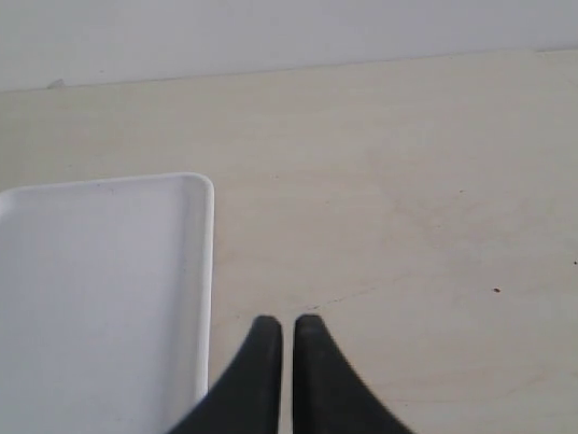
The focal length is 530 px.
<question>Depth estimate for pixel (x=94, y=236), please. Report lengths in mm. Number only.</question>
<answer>412</answer>
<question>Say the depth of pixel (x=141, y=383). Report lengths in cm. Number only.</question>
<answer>30.2</answer>
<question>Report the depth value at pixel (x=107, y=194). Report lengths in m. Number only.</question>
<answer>0.457</answer>
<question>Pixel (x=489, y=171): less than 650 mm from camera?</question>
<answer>yes</answer>
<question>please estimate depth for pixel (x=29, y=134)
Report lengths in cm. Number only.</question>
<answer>55.5</answer>
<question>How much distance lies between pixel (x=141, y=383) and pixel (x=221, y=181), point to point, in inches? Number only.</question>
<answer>8.0</answer>
